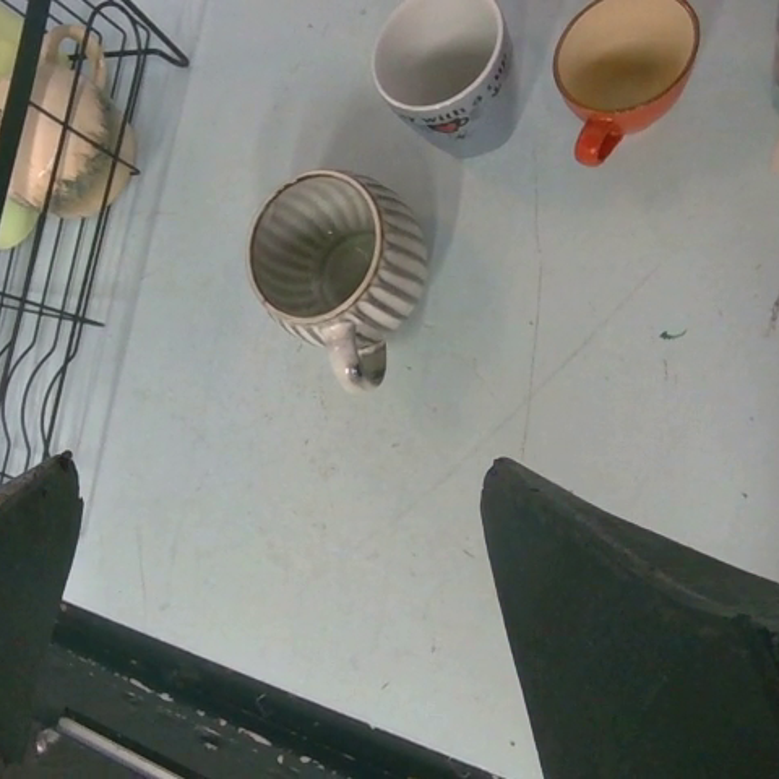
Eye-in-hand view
**The small orange cup seen at (632, 39) stays where it is. Does the grey-blue cup seen at (440, 57) need to be moved left or right to reach it?**
right

**Suppose the gripper extends 0.5 m forward. Do the fingertips end up short of the point level with the small orange cup seen at (632, 39)? Return a boolean.**
False

